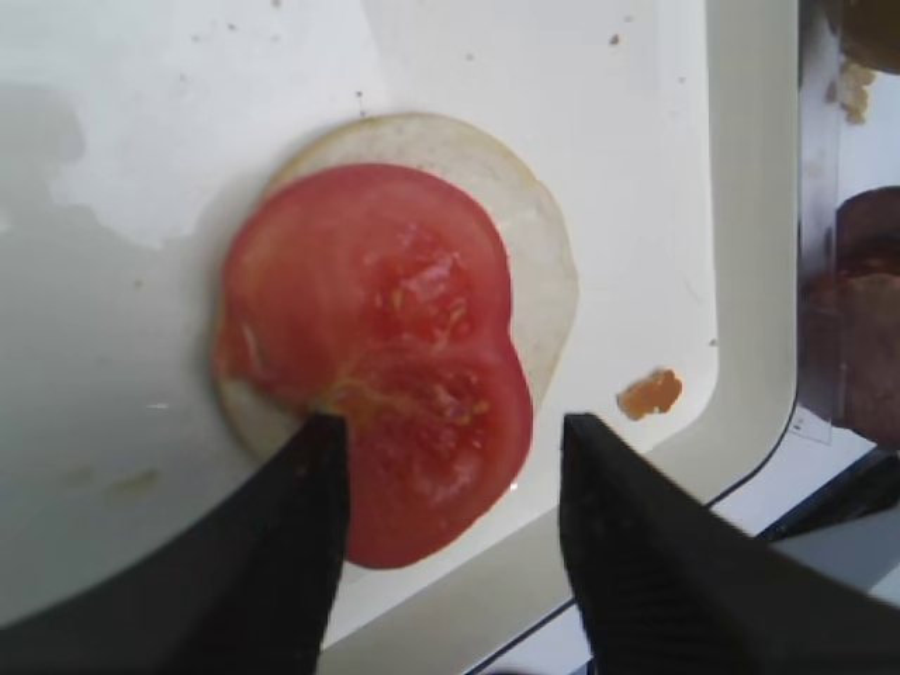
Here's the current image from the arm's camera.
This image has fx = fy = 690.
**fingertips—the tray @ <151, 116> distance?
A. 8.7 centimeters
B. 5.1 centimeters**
A.

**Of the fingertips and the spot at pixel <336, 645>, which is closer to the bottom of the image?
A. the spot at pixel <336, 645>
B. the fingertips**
A.

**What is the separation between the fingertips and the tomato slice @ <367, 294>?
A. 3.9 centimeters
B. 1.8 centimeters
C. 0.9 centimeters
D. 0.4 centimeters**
A.

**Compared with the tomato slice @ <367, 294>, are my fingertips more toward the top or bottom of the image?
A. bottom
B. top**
A.

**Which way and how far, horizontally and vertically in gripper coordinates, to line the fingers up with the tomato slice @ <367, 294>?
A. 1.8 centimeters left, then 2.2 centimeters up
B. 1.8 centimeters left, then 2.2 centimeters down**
A.

